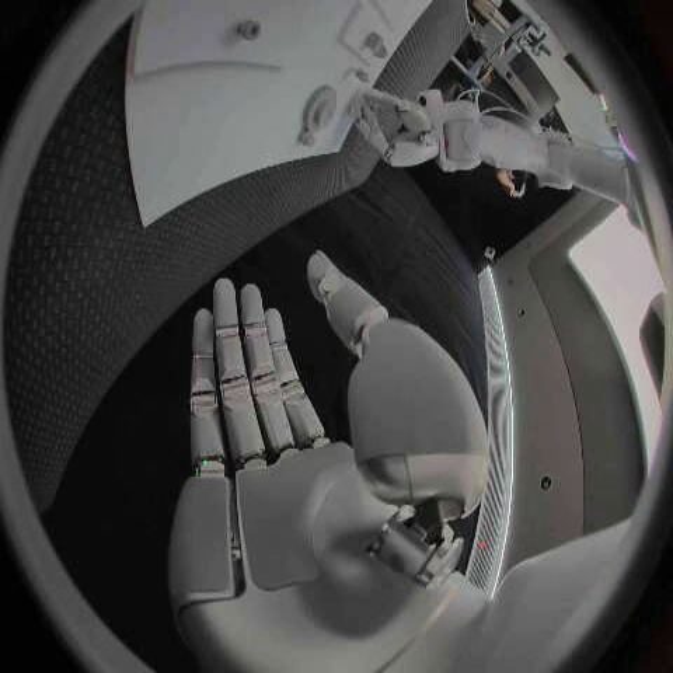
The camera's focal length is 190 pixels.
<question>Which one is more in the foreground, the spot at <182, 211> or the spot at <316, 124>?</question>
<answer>The spot at <182, 211>.</answer>
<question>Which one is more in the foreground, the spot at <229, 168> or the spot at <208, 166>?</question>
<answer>The spot at <208, 166>.</answer>
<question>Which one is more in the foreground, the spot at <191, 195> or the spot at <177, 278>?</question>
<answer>The spot at <191, 195>.</answer>
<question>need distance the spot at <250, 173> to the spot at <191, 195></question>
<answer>91 millimetres.</answer>
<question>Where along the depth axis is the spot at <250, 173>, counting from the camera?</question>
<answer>205 millimetres.</answer>
